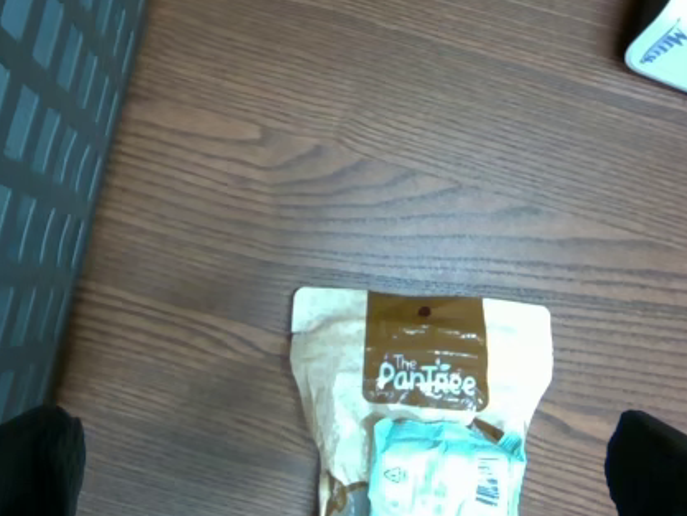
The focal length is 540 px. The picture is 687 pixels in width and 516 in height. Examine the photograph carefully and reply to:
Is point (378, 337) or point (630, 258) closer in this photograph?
point (378, 337)

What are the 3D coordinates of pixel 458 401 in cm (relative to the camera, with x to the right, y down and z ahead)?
(6.3, 7.8, 29.4)

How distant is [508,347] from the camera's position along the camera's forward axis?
0.310 m

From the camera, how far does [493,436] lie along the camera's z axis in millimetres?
289

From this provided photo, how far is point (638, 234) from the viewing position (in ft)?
1.156

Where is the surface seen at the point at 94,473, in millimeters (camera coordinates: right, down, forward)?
(-148, 128, 315)

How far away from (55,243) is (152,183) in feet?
0.311

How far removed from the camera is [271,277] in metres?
0.333

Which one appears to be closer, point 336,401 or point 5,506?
point 5,506

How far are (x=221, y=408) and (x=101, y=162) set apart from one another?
6.22 inches

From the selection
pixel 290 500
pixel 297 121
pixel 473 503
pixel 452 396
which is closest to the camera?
pixel 473 503

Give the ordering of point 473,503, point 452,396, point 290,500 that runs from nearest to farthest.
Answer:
point 473,503 < point 452,396 < point 290,500

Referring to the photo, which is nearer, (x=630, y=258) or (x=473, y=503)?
(x=473, y=503)

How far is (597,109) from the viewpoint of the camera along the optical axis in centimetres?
35.8

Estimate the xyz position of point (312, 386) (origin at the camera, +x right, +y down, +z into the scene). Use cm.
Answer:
(-1.8, 7.2, 30.3)

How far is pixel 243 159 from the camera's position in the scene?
33.8 centimetres

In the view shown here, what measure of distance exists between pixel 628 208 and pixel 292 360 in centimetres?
24.0

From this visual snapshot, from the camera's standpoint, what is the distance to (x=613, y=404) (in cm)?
34.1

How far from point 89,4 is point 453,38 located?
0.749 ft

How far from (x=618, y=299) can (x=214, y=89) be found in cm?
29.3

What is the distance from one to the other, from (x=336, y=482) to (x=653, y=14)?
33.7 cm

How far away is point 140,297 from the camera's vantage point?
0.326 meters

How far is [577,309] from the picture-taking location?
34.5cm
